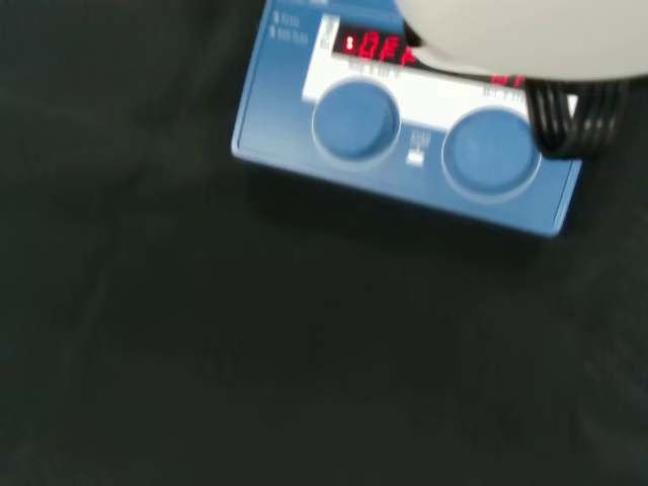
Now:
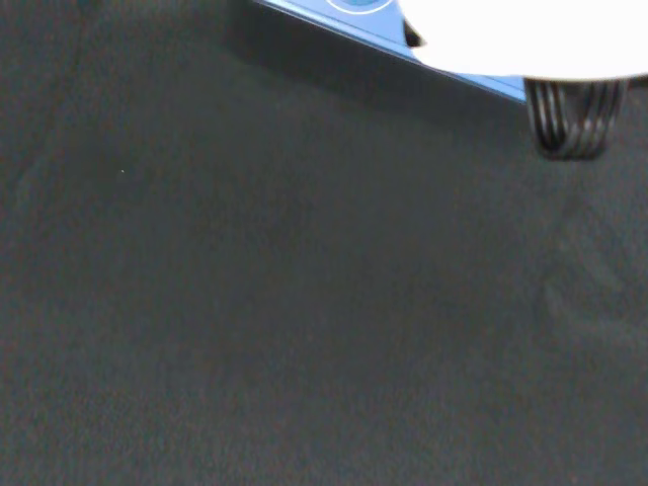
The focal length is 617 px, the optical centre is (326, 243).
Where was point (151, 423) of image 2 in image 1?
out of view
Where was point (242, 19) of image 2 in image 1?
[259, 180]
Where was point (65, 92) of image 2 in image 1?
[105, 261]
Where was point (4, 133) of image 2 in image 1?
[51, 303]
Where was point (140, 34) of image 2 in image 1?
[169, 203]
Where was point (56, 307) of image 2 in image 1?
[96, 467]
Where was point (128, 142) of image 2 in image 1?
[160, 301]
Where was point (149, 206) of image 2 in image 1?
[181, 359]
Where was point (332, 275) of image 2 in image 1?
[359, 416]
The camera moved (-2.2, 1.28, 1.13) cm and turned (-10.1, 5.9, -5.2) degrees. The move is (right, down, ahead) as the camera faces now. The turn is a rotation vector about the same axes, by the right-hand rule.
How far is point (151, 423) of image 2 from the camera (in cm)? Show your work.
In image 1: out of view, so can't triangulate
Estimated depth: about 26.4 cm
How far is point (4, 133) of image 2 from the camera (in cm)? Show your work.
In image 1: (51, 303)
Lens distortion: small
Without the rotation = (51, 303) rotated by (10.1, -5.9, 5.2) degrees = (-29, 165)
Shift in x = -29 - 4 = -33 px
Pixels from centre = -29 - 326 = -355 px
Depth = (focal length * move right - pixels from centre * move ahead) / shift = (617 * (-2.2) - (-355) * 1.13) / (-33) = (-1357.4 - (-401.15)) / (-33) = -956.25 / (-33) = 29.0 cm
